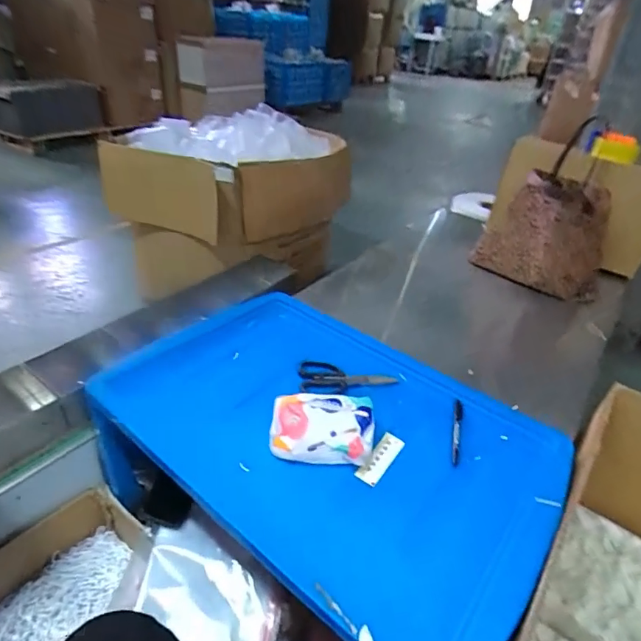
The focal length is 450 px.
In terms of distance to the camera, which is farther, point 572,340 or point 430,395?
point 572,340

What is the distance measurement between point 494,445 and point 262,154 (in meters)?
1.234

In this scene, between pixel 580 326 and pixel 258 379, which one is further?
pixel 580 326

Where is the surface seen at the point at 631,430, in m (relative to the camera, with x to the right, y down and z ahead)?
(0.544, 0.193, 0.784)

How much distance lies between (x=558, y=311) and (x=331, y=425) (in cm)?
92.9

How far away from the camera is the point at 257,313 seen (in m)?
0.877

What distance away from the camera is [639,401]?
0.756 meters

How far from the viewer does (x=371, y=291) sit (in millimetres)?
1432

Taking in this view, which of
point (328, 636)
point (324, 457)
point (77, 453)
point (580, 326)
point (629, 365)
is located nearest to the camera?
point (324, 457)

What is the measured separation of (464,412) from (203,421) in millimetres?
428

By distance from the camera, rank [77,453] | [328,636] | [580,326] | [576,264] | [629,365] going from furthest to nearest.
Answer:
[629,365], [580,326], [576,264], [77,453], [328,636]

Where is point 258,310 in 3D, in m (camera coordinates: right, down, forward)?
(-0.124, -0.020, 0.892)

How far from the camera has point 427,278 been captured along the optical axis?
139.5 centimetres

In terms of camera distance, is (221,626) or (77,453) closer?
(221,626)

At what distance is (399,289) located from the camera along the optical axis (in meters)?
1.435

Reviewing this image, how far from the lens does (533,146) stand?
1286mm

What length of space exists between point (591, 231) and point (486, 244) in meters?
0.245

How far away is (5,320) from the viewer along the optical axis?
62.79 inches

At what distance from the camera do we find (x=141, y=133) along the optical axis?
59.70 inches

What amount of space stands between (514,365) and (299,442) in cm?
94.3

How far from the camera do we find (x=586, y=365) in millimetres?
1263

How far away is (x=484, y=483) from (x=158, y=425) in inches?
20.02

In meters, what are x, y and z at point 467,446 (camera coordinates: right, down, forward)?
(0.216, 0.186, 0.658)
